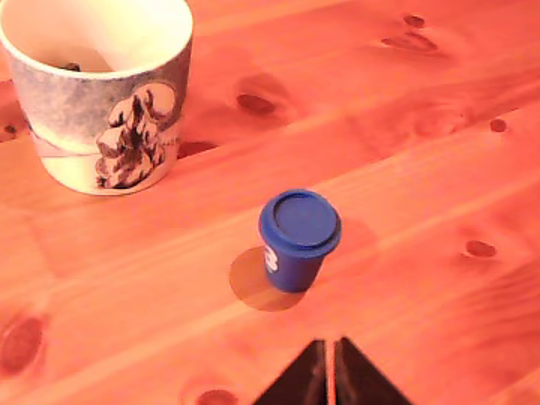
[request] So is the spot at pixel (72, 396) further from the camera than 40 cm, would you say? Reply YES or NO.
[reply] NO
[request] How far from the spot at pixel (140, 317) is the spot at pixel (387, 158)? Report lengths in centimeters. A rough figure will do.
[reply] 17
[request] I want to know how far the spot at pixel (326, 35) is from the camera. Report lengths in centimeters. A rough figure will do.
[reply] 45
